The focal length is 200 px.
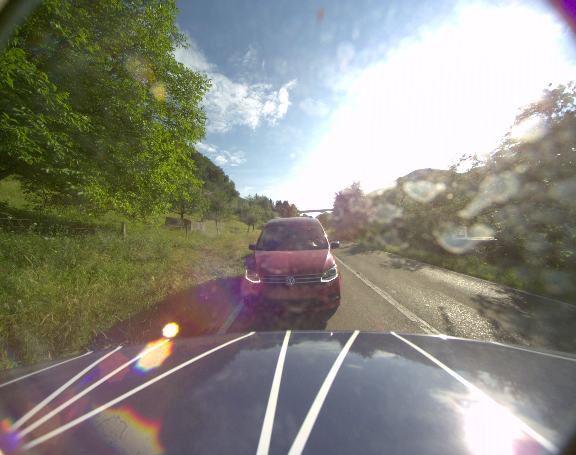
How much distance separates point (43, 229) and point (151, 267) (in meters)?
4.59

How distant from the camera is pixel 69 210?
1004 centimetres

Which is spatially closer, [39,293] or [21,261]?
[39,293]

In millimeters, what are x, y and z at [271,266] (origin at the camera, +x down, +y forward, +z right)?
(646, 3595, -323)

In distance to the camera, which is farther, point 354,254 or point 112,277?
point 354,254

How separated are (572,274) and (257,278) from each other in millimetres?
8626

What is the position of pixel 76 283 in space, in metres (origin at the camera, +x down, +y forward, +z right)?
(1.07, 4.06, -4.27)

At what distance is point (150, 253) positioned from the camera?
772 centimetres

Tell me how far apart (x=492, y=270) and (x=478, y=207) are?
120 inches

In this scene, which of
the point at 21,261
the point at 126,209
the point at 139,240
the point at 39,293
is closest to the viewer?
the point at 39,293

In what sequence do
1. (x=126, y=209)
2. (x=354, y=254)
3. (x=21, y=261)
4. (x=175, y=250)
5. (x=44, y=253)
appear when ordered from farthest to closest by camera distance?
(x=354, y=254) > (x=175, y=250) > (x=126, y=209) > (x=44, y=253) > (x=21, y=261)

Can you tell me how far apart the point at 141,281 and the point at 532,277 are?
11.1 meters

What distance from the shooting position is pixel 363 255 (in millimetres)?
10727

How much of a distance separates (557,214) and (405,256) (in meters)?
4.68

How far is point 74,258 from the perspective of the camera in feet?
16.6

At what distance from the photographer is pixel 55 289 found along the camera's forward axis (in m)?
3.83

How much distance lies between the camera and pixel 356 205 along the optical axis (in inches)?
1085

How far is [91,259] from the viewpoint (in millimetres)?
4844

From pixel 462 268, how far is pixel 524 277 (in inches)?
53.8

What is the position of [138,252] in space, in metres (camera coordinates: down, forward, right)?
(0.79, 7.06, -5.26)

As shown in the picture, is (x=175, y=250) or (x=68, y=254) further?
(x=175, y=250)

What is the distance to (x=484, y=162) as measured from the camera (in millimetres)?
8627

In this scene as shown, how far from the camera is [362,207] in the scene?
26.9 m
